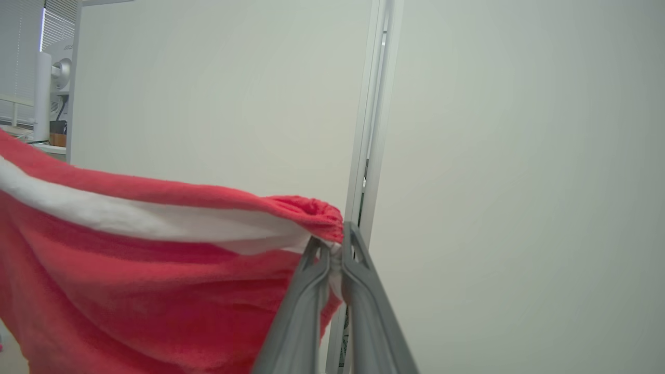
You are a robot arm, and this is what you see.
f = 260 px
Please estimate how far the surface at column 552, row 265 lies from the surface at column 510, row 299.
11.8 cm

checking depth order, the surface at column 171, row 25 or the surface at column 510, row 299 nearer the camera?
the surface at column 510, row 299

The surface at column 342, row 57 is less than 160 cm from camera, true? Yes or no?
yes

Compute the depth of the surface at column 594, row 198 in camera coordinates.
52.6 cm

